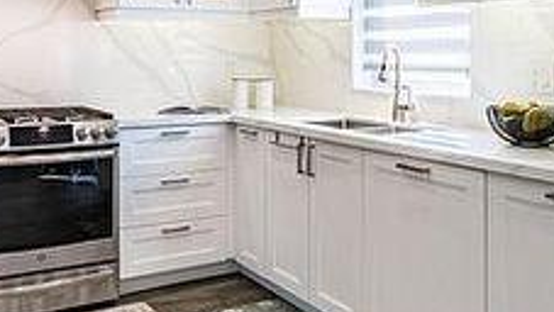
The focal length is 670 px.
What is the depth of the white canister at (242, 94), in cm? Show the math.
Edge pixels: (241, 76), (241, 111)
Real span ≈ 20.7 cm
Span in pixels = 111 − 76 = 35 px
Distance = focal length × real span ÷ span in pixels = 670 × 20.7 ÷ 35 = 396.3 cm
